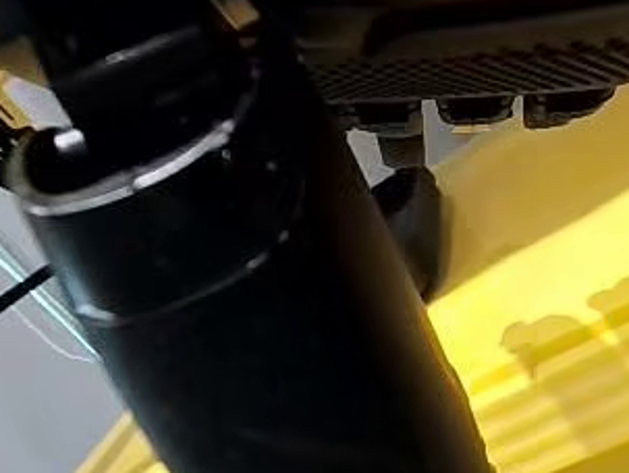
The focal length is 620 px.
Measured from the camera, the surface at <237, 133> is 5.3 cm away.
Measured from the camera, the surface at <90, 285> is 5.7 cm away.
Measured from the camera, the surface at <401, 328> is 6.3 cm away.
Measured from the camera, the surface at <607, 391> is 21.3 cm away.
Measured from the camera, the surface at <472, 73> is 7.2 cm away.
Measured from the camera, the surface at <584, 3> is 5.5 cm away.
